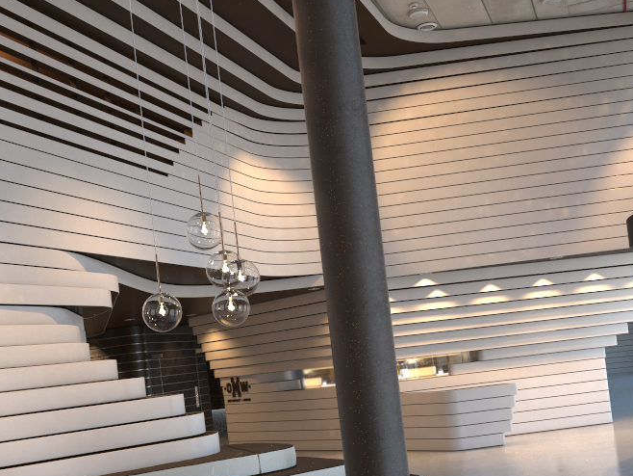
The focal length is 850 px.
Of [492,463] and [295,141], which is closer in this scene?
[492,463]

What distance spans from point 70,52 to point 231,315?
5.86 meters

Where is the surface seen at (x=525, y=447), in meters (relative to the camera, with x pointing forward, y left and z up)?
(11.90, -3.01, -2.99)

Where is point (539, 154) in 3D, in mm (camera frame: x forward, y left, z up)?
(12763, -3311, 1225)

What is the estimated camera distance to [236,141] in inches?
479

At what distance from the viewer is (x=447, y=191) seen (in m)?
12.9

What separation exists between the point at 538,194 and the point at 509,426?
11.4ft

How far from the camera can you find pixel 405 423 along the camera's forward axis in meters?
13.1

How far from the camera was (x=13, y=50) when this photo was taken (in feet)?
26.1

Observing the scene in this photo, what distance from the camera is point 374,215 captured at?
5003 mm

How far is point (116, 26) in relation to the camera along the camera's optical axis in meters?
9.37

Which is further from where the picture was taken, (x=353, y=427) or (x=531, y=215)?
(x=531, y=215)

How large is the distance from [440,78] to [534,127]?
1588 millimetres

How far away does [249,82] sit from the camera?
11814 millimetres

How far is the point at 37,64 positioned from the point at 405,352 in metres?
7.44

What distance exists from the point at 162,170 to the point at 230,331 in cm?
658

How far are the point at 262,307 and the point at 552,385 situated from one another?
5.21 metres

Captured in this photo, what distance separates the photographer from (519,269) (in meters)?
13.2

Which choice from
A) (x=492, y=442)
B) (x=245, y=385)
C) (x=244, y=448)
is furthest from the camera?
(x=245, y=385)

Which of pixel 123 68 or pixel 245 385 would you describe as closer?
pixel 123 68

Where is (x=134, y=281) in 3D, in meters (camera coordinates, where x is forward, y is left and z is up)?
(10.35, 2.22, -0.54)

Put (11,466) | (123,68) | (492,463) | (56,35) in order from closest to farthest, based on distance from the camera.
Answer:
1. (11,466)
2. (56,35)
3. (123,68)
4. (492,463)

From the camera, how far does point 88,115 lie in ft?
29.1
